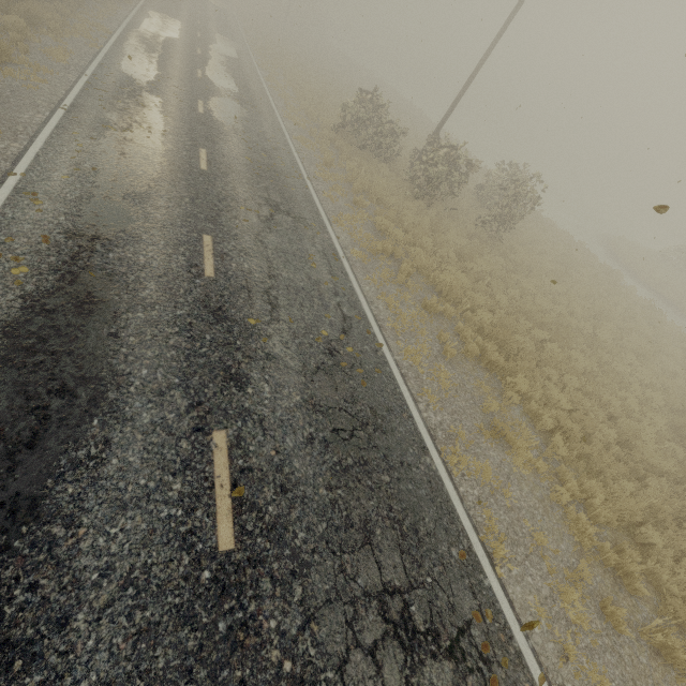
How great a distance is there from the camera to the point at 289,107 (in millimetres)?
19422

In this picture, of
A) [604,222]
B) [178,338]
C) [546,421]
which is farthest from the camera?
[604,222]

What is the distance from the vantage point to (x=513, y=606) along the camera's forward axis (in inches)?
194

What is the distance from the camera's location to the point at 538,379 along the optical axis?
8.98 meters

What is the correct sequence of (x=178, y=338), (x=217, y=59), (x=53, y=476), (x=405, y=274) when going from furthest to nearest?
(x=217, y=59), (x=405, y=274), (x=178, y=338), (x=53, y=476)

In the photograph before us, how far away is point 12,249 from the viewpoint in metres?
5.73

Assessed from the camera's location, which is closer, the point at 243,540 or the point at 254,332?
the point at 243,540

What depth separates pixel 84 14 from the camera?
17.2m

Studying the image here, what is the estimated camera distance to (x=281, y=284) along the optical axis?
767cm

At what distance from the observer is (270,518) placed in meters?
4.30

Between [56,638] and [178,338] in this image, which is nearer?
[56,638]

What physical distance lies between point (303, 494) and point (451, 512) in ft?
8.11

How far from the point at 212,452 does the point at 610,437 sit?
9407 mm

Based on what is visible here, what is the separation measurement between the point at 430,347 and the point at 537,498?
3.81 m

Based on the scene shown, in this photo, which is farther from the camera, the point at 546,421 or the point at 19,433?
the point at 546,421

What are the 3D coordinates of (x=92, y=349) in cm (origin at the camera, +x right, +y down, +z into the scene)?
(-363, 10, 498)

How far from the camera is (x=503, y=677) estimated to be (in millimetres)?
4141

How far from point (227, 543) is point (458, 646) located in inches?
120

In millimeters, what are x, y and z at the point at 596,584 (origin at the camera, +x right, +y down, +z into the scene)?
(4241, 4044, 5738)

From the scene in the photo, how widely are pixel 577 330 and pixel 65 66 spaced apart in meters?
20.7

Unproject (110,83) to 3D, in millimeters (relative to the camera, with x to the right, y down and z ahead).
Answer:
(-8113, -9088, 11992)

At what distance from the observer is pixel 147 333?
5.48 metres
